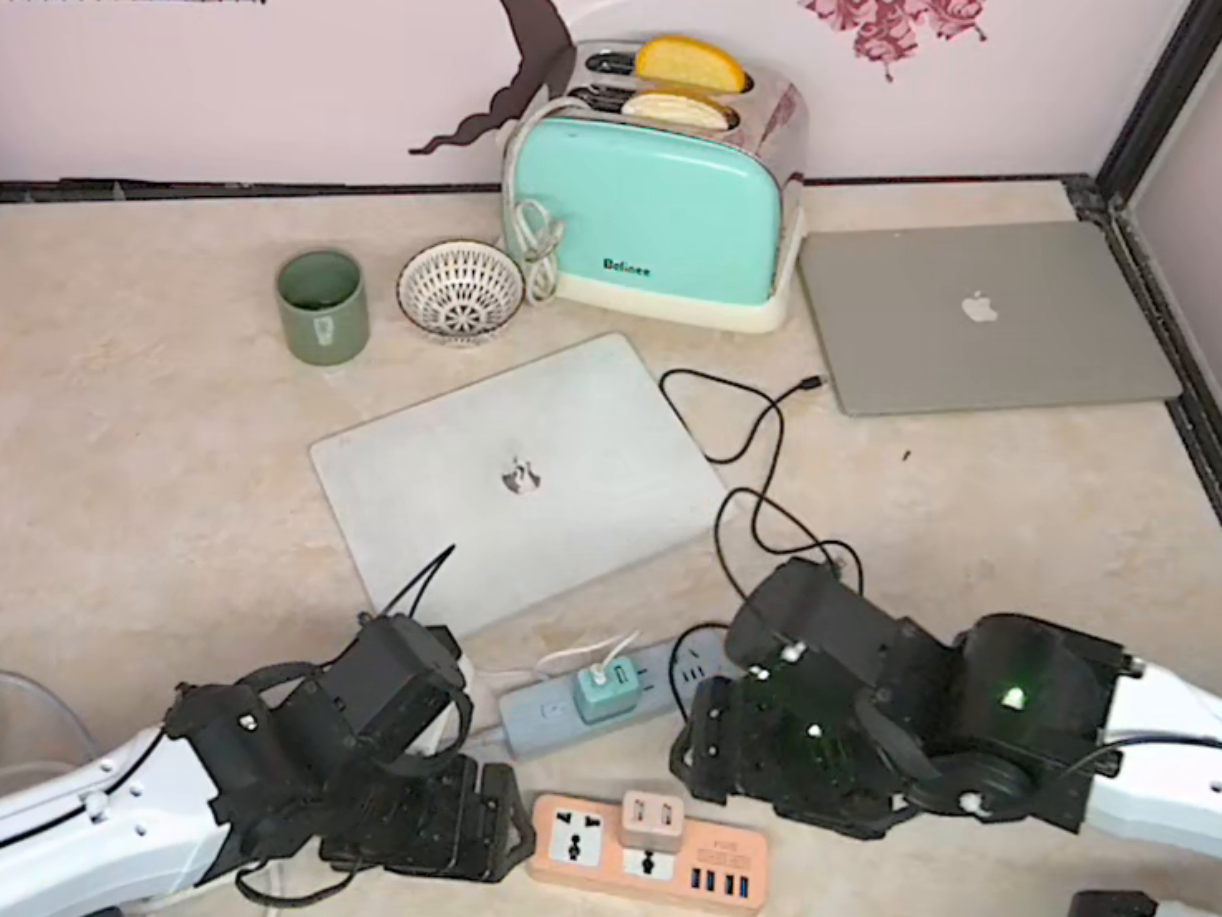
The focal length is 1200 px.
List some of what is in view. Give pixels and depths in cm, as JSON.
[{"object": "green ceramic mug", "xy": [324, 294], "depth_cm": 107.7}, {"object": "yellow bread slice", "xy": [662, 62], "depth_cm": 107.2}, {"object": "white toaster cord", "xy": [538, 241], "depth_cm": 104.5}, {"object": "silver grey laptop", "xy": [907, 320], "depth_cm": 111.5}, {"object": "mint green toaster", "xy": [670, 199], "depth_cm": 102.2}, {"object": "white patterned small bowl", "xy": [458, 291], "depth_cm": 113.2}]
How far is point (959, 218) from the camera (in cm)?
120.1
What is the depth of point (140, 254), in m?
1.196
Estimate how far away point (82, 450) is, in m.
1.046
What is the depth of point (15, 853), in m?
0.495
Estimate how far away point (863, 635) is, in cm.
57.0
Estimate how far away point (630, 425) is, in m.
1.050
